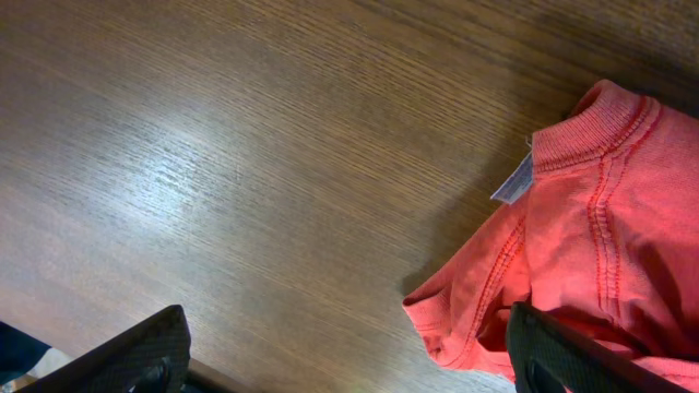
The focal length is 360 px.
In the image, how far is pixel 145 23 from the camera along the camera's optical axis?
19.9 cm

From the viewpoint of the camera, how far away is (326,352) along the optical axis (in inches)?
10.41

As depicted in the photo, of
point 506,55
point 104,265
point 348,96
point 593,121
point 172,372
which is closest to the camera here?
point 172,372

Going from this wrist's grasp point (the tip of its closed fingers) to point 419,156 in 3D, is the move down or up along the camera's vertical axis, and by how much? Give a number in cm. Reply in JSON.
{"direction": "up", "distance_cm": 5.6}

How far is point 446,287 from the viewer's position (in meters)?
0.21

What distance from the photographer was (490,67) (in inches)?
6.65

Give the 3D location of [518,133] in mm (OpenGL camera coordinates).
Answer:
(84, 32, -177)

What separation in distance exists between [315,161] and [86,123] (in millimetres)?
160

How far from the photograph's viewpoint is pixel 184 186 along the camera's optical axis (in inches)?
9.29

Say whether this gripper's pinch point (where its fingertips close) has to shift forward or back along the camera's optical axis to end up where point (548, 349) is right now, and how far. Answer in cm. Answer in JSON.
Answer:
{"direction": "back", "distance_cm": 1.9}

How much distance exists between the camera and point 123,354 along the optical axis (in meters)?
0.07

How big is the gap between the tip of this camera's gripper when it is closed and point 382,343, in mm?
170

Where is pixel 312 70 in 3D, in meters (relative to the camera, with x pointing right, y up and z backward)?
(-0.020, 0.068, -0.188)

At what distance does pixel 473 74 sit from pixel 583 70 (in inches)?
1.90

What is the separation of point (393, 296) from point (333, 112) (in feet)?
0.40

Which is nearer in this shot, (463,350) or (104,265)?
(463,350)

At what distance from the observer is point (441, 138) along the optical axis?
187mm

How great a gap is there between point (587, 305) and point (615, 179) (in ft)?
0.20

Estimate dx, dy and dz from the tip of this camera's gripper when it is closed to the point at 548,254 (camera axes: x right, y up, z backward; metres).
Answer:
(0.093, 0.007, -0.069)

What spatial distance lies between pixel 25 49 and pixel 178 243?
0.509 ft

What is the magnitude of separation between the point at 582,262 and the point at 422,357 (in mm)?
132

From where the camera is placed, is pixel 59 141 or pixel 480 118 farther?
pixel 59 141

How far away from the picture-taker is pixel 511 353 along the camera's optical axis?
9.4cm

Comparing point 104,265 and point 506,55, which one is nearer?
point 506,55

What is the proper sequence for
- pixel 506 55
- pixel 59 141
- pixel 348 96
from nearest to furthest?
pixel 506 55 < pixel 348 96 < pixel 59 141

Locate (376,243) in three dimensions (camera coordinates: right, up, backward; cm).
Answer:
(1.6, -2.9, -22.0)

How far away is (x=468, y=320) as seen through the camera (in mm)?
189
